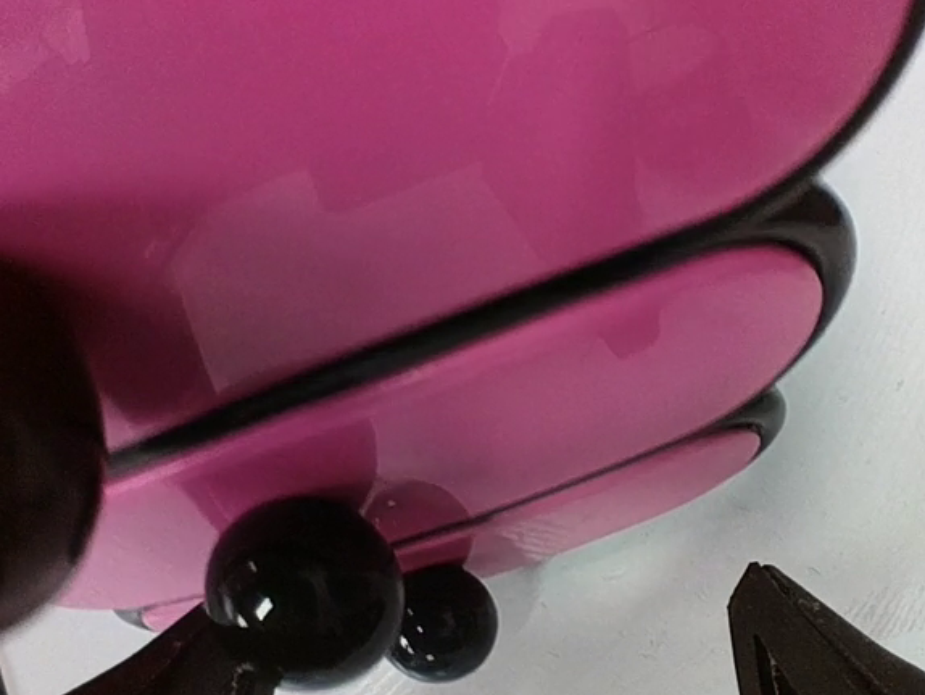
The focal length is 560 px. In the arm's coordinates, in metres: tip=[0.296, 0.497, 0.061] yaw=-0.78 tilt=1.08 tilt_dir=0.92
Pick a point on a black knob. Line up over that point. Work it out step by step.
Black knob: at (305, 587)
Where the gripper would land: (557, 629)
Gap right in the image ~ -0.019 m
Gap up in the image ~ -0.002 m
Image right, in the arm's axes = (cos(yaw), sin(yaw)) = (cos(-0.78), sin(-0.78)) = (0.711, -0.703)
Image up, in the arm's axes = (-sin(yaw), cos(yaw)) = (0.703, 0.711)
Move = gap right * image right + gap up * image up = -0.019 * (0.711, -0.703) + (-0.002) * (0.703, 0.711) = (-0.015, 0.012) m
New position = tip + move = (0.296, 0.497) + (-0.015, 0.012) = (0.281, 0.509) m
Length of the move = sqrt((-0.015)**2 + 0.012**2) = 0.019 m
Already lined up (within 0.02 m)? 0.019 < 0.02, so yes
